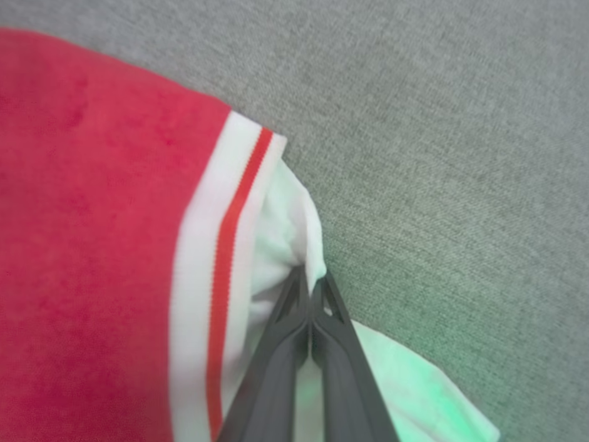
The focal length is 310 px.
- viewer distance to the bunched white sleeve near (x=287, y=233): 9 cm
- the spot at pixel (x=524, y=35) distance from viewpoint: 12 cm
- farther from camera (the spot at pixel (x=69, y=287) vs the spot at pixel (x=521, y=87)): the spot at pixel (x=521, y=87)
